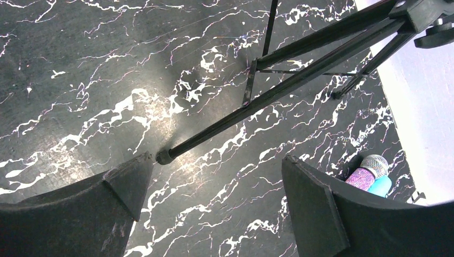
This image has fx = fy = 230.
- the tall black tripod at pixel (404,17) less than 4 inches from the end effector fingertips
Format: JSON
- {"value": false}
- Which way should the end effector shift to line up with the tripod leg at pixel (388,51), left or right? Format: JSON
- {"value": "right"}
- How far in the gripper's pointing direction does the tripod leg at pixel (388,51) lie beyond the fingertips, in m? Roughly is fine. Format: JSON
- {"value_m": 0.15}
